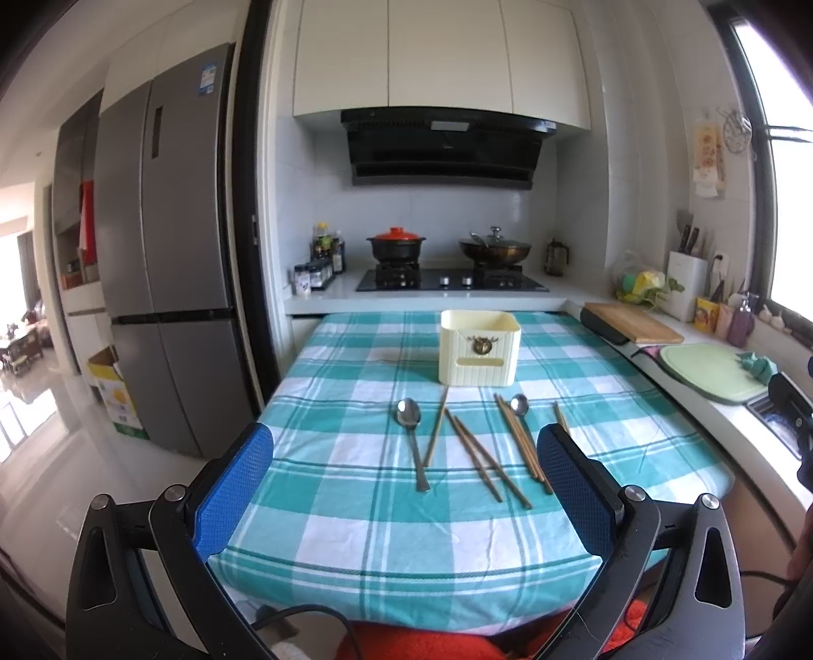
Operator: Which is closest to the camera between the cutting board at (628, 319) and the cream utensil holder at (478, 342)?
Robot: the cream utensil holder
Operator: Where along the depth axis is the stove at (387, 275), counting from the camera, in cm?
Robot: 127.0 cm
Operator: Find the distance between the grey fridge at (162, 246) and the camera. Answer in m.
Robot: 0.910 m
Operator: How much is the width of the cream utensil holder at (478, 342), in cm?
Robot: 15.8 cm
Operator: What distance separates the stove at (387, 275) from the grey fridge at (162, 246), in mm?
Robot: 943 mm
